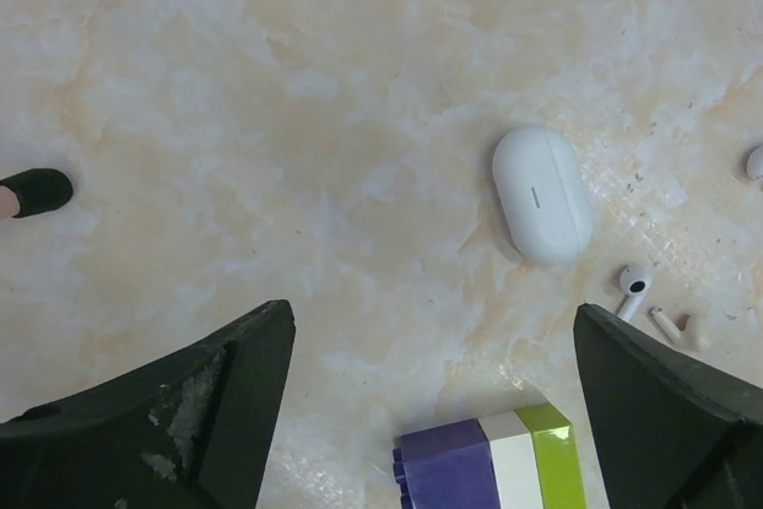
**Question:** Is the cream charging case at 541,191 small enough across to fit a 2cm opening?
**Answer:** nope

**Question:** Let me know the length of the cream charging case at 541,191. (Unit: centimetres) Tell me briefly.
**Answer:** Maybe 6.5cm.

